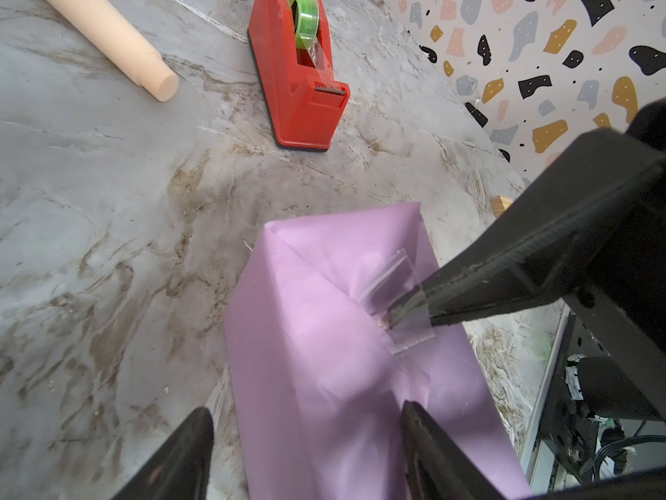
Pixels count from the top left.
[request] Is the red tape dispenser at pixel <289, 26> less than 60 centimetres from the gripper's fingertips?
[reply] yes
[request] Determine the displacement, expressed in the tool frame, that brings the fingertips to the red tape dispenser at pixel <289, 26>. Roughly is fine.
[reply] left: 1 centimetre, then up: 15 centimetres, then forward: 26 centimetres
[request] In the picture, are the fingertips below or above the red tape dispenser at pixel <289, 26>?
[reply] below
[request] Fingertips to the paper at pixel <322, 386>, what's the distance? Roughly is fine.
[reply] 2 centimetres
